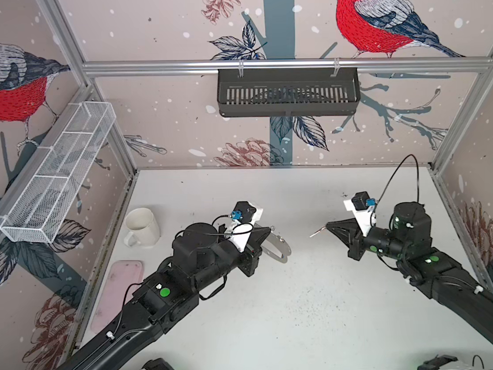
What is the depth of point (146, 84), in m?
1.042
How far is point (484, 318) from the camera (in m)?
0.599
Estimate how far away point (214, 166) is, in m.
1.292
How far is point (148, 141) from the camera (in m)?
1.215
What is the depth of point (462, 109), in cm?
107.8
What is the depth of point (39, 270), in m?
0.804
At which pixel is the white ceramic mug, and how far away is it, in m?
(142, 227), 0.940 m
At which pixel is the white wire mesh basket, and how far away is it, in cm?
(63, 164), 82.9 cm
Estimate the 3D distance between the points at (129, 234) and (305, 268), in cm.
53.4
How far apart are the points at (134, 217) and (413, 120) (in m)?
0.996
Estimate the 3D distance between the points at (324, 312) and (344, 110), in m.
0.581
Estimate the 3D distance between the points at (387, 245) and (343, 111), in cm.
44.5
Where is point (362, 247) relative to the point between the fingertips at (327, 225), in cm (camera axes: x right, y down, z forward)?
6.3, 4.1, -7.2
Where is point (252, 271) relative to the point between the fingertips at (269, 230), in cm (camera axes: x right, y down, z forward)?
-3.3, 7.3, -7.0
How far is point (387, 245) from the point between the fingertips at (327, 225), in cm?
14.9
